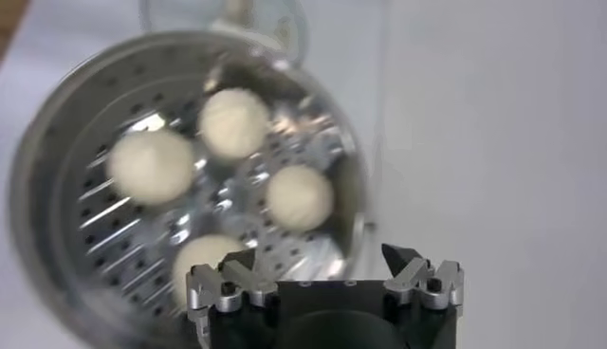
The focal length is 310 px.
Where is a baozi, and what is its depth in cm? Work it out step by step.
Pixel: (299, 196)
Edge pixels: (274, 222), (322, 175)
Span in pixels = sqrt((322 - 274)**2 + (222 - 175)**2) = 67 px
Actual span ~ 7.4 cm
Depth = focal length * actual span / span in pixels = 310 * 7.4 / 67 = 34.2 cm
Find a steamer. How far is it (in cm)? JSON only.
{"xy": [60, 121], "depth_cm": 25.7}
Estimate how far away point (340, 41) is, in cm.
64.0
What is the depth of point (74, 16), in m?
0.467
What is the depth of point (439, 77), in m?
0.515
